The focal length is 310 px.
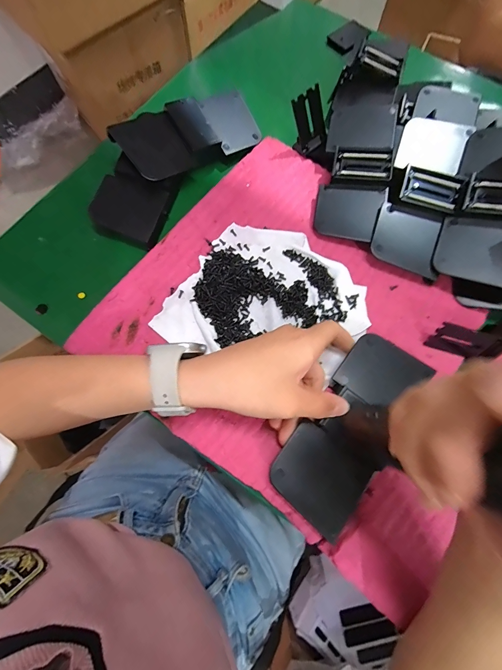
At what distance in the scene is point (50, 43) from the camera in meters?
1.04

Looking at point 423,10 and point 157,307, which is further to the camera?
point 423,10

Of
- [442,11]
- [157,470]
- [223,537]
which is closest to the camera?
[223,537]

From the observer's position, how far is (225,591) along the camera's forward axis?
0.36 m

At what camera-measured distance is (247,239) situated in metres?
0.33

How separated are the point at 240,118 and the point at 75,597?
0.47 metres

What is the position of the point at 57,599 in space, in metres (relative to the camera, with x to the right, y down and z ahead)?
(-0.128, 0.174, 0.204)

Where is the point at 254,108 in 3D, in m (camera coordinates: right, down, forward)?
(0.004, -0.306, 0.421)

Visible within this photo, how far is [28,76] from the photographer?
1290 mm

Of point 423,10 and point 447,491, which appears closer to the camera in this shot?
point 447,491

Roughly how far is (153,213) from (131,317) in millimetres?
115

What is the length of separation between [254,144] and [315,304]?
8.58 inches

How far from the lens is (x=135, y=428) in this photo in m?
0.56

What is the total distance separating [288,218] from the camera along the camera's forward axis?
0.34 m

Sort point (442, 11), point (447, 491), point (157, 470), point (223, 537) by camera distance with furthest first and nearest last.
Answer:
1. point (442, 11)
2. point (157, 470)
3. point (223, 537)
4. point (447, 491)

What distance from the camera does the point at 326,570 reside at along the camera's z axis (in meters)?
0.80

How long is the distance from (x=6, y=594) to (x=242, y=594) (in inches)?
10.31

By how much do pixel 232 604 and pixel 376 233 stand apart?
0.44m

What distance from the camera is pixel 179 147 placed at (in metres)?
0.33

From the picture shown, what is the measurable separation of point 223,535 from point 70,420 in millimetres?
254

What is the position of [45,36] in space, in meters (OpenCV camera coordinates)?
(-0.674, -0.979, 1.019)

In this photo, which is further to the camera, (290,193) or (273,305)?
(290,193)

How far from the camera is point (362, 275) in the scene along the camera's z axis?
0.32 meters
